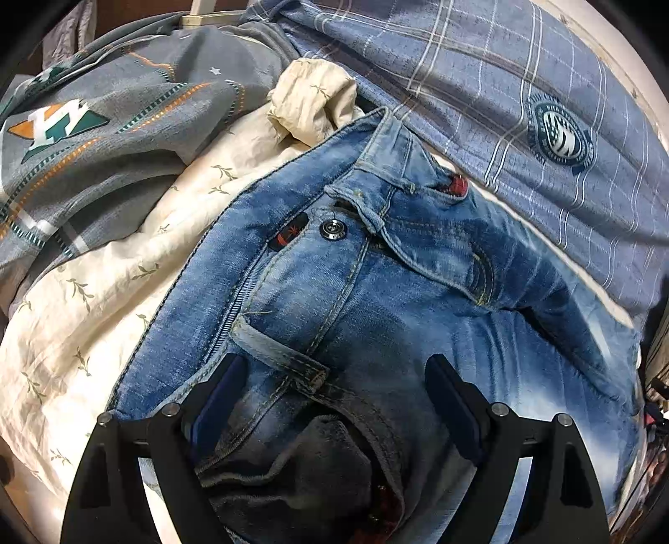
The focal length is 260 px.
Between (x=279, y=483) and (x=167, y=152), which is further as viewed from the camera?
(x=167, y=152)

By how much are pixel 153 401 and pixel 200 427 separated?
0.049 metres

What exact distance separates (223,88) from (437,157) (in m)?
0.274

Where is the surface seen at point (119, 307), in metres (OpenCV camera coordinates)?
(-0.127, 0.012, 0.113)

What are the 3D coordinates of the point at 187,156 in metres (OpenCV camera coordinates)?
(-0.115, -0.103, 0.160)

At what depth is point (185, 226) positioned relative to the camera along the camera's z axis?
0.145 metres

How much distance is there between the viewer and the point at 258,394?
3.89 inches

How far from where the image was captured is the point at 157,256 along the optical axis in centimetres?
12.7

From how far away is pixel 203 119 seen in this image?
0.146 meters

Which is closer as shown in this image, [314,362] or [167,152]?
[314,362]

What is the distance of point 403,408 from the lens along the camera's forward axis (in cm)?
10.5

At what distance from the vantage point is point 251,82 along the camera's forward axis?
195mm

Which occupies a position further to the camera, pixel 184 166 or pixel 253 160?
pixel 253 160

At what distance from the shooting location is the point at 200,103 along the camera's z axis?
137 millimetres

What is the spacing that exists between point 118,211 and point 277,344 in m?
0.148

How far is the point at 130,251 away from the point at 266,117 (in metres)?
0.174

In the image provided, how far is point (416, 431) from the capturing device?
10.1 centimetres

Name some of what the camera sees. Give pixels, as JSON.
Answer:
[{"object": "blue plaid blanket", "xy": [502, 84]}, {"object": "cream leaf-print sheet", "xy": [105, 301]}, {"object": "grey patterned quilt", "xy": [105, 126]}]
